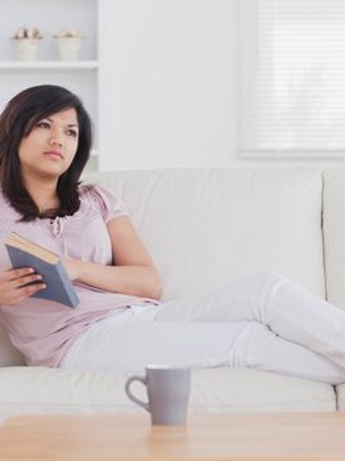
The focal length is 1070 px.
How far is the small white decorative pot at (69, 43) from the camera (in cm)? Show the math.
Edges: (67, 28), (67, 61)
Real size ~ 13.4 cm
Apparent size = 61 - 28 = 33 px
Depth = focal length * real size / apparent size = 1070 * 13.4 / 33 = 434.5 cm
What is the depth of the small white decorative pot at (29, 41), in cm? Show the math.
Edges: (25, 26), (25, 60)
Real size ~ 14.4 cm
Apparent size = 60 - 26 = 34 px
Depth = focal length * real size / apparent size = 1070 * 14.4 / 34 = 453.2 cm
